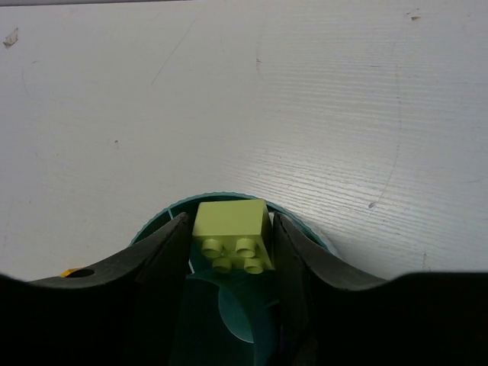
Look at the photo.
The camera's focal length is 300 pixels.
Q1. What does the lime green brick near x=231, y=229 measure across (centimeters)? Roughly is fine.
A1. Just about 4 cm.

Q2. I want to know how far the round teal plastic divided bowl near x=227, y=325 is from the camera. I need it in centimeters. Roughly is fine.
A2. The depth is 21 cm.

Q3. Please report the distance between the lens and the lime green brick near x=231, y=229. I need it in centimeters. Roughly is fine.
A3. I'd say 13 cm.

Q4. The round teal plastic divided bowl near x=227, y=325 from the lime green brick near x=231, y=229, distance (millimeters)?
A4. roughly 117 mm

